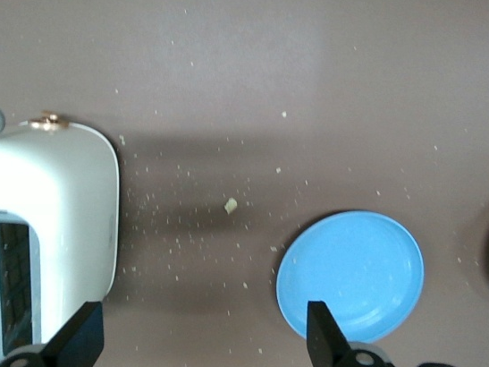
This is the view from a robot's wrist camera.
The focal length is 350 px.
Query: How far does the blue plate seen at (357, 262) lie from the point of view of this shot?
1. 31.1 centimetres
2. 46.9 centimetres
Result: 2
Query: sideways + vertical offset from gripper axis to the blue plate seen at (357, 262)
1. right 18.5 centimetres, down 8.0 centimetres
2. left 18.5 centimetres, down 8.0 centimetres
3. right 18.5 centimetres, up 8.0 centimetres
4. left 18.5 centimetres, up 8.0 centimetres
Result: 1
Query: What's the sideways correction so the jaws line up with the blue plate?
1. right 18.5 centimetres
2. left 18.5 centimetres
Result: 1
